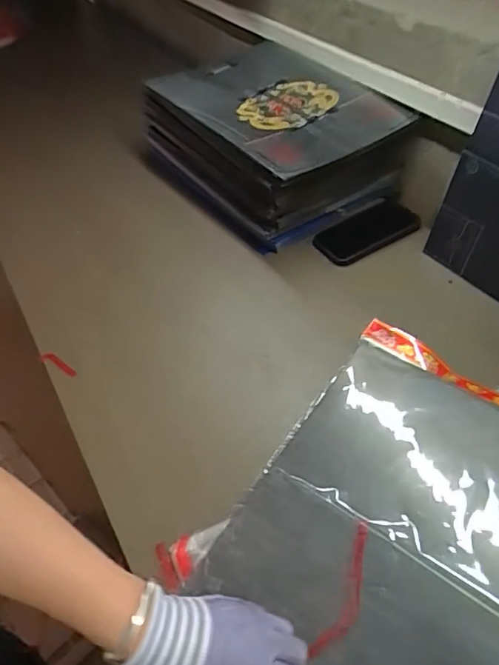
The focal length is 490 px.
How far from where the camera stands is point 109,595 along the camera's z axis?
1.085 feet

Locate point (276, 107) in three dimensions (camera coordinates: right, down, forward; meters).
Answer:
(0.044, -0.362, 0.788)

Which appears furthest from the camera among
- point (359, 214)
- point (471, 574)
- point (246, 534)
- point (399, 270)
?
point (359, 214)

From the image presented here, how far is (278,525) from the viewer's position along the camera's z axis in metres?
0.476

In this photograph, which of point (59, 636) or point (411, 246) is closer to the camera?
point (411, 246)

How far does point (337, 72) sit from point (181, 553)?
77.9cm

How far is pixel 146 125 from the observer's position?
0.963 m

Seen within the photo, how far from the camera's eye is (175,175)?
3.129 feet

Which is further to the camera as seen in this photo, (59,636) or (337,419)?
(59,636)

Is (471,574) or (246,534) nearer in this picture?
(471,574)

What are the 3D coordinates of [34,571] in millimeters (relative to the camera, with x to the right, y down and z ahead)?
(-142, 158, 323)

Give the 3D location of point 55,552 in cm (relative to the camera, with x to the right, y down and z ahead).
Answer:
(-13.0, 14.6, 32.6)

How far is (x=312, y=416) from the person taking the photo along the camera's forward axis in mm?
546

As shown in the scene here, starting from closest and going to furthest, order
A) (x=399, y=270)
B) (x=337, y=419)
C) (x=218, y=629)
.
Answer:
1. (x=218, y=629)
2. (x=337, y=419)
3. (x=399, y=270)

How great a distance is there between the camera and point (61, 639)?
106.8 centimetres

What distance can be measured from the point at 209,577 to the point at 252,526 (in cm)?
6.0

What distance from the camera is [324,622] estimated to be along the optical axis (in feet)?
1.377

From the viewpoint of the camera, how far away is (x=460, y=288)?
2.263 ft

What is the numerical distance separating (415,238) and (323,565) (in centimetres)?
49.9

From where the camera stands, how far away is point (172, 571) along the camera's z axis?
18.49 inches

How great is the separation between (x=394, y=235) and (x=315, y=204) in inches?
5.12

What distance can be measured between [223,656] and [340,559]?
14.5 cm

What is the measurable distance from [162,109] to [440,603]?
845mm
